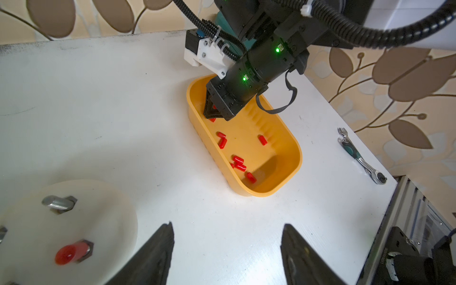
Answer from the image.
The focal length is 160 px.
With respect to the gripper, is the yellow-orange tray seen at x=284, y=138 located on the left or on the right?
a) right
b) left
a
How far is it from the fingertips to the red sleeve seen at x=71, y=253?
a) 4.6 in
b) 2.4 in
a
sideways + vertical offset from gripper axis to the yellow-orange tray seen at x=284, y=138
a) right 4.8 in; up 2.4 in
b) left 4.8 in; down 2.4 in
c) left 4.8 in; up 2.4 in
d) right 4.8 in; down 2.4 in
d
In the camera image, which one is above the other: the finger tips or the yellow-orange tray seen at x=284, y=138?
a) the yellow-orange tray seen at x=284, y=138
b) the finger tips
a
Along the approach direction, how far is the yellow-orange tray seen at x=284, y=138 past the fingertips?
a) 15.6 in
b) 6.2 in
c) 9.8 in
c
